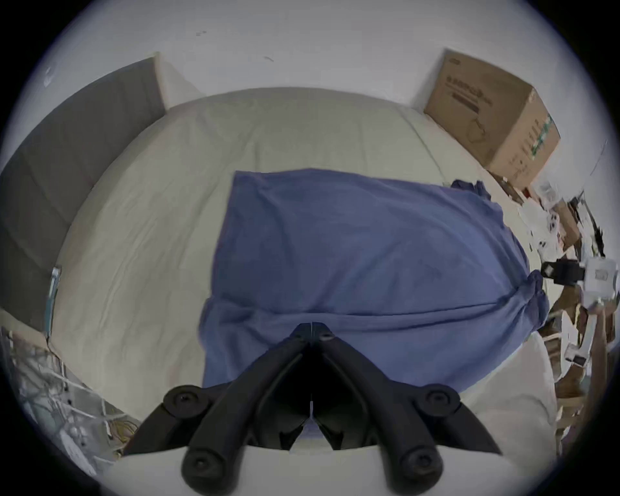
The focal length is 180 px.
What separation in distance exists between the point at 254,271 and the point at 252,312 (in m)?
0.046

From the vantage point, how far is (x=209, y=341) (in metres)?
0.158

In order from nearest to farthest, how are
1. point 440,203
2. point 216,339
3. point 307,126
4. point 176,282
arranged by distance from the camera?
point 216,339
point 176,282
point 440,203
point 307,126

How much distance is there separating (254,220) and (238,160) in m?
0.159

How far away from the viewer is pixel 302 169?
29.8 centimetres

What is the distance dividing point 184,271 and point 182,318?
0.194 feet

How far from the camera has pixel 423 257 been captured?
20.6 centimetres

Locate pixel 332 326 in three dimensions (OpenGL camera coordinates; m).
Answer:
(0.024, -0.083, -0.180)

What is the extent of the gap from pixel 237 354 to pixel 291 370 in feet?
0.394

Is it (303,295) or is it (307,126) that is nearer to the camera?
(303,295)

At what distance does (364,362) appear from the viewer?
67mm

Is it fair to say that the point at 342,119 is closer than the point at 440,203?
No

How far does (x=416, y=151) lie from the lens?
402 mm

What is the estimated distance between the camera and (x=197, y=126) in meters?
0.409

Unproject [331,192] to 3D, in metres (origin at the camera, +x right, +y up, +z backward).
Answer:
(0.033, 0.086, -0.273)

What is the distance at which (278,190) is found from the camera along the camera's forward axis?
268 millimetres

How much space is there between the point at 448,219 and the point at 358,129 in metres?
0.336

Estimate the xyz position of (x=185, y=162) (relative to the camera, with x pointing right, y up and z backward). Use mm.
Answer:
(-264, 182, -305)

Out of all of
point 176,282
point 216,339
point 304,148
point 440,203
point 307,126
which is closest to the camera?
point 216,339

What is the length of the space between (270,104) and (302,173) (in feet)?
1.441

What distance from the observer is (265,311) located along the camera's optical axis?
0.182 meters

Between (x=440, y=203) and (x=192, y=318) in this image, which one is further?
(x=440, y=203)

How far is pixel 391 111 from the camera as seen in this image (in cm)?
60.7
